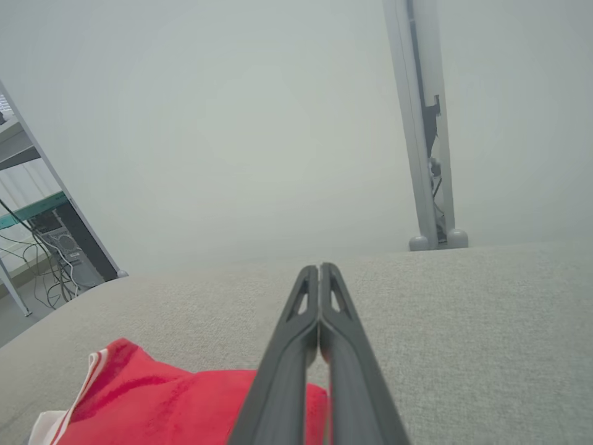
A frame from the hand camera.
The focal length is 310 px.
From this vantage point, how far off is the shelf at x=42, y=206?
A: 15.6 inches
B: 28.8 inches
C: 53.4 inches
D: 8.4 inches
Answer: C
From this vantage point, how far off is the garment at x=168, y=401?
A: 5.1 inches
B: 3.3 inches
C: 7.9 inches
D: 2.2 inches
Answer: C
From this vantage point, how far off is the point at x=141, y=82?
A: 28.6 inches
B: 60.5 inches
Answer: A
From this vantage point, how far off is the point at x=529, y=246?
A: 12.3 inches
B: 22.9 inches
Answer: A
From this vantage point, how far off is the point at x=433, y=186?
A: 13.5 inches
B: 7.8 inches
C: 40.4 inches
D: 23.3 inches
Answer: D
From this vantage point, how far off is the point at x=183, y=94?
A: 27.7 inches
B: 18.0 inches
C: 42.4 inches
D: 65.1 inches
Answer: A
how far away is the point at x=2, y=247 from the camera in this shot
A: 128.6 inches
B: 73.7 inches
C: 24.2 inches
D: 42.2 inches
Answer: B
